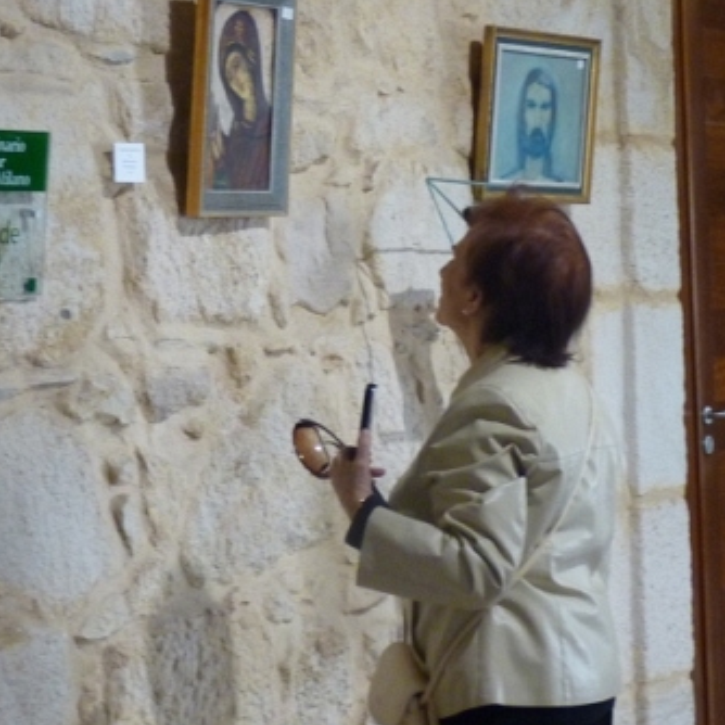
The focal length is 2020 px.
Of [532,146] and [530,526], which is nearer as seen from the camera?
[530,526]

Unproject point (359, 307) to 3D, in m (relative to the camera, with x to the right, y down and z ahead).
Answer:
(-0.01, -0.09, 3.32)

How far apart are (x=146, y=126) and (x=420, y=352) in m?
0.75

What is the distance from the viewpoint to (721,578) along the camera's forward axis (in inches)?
191

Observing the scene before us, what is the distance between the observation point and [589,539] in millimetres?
2641

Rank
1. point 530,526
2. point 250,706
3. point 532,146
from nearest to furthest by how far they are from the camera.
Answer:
point 530,526
point 250,706
point 532,146

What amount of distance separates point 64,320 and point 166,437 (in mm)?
257

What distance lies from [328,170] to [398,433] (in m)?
0.47

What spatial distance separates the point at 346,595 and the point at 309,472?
351 millimetres

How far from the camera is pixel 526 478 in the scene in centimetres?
256

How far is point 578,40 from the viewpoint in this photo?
148 inches

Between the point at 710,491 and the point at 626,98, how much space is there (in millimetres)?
1210

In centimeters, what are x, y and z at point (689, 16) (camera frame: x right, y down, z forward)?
(78, -83, 482)

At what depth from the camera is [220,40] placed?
116 inches

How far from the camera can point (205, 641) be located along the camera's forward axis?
117 inches

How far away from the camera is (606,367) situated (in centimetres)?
394

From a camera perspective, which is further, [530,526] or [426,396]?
[426,396]

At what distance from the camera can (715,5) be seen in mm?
4946

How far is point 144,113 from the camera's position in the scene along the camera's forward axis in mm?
2911

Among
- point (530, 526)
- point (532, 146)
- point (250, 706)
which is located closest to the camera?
point (530, 526)

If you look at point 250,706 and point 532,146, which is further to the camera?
point 532,146

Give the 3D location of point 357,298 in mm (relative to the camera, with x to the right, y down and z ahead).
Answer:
(-9, -105, 3317)

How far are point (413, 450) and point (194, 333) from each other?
607 millimetres
